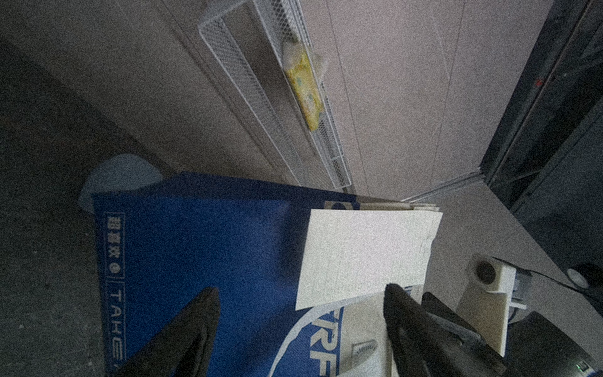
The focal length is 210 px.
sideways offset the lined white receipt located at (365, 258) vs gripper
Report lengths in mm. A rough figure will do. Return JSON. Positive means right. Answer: {"right_mm": 52}
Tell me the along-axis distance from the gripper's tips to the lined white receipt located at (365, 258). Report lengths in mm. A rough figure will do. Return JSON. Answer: {"estimate_mm": 62}
